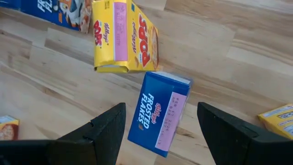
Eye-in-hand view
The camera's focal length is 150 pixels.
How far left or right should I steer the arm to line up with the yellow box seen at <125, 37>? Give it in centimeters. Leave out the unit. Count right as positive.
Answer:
-3.3
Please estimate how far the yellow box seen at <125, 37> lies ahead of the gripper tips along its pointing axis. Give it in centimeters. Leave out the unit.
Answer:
5.2
